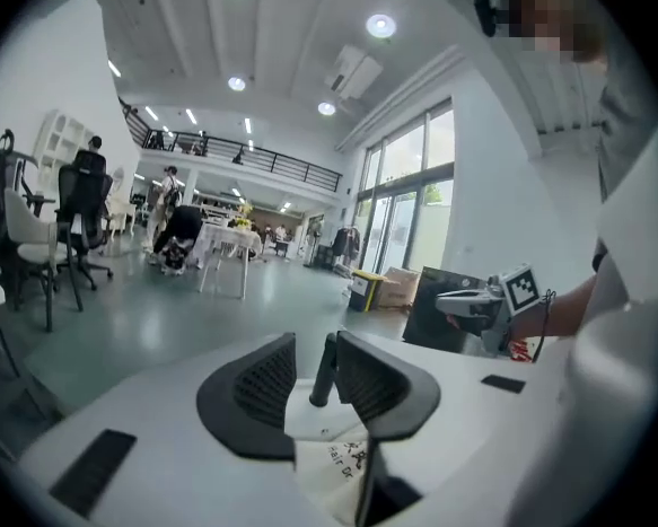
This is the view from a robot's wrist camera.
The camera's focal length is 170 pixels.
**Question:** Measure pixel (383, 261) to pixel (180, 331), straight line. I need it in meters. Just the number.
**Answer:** 3.85

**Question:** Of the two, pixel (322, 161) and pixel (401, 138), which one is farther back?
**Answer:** pixel (322, 161)

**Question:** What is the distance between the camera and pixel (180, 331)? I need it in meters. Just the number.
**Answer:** 0.91

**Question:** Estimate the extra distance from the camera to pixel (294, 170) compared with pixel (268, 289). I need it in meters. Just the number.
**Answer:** 3.18

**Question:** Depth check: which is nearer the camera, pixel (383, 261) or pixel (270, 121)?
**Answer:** pixel (383, 261)

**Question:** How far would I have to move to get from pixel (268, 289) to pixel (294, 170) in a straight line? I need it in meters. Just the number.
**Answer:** 4.91

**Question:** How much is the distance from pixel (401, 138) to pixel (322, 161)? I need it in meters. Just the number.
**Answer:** 3.03

